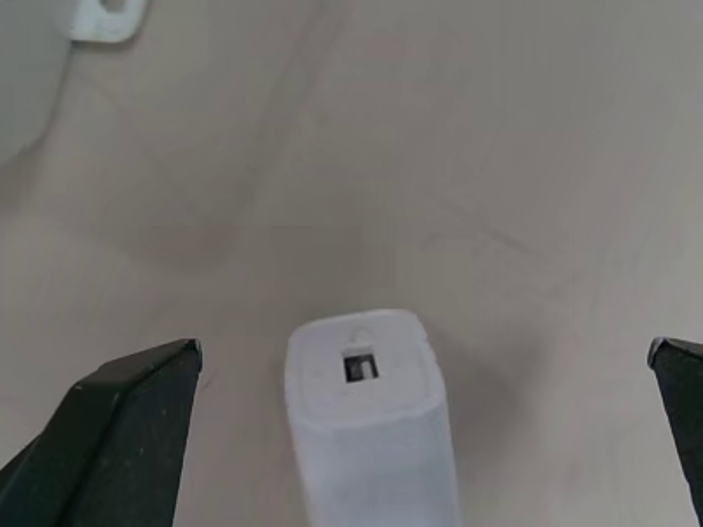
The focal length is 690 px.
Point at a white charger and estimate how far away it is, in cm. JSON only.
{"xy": [375, 491], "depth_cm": 10.1}
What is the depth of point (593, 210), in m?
0.116
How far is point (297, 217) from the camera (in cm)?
11.1
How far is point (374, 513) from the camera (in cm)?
10.2
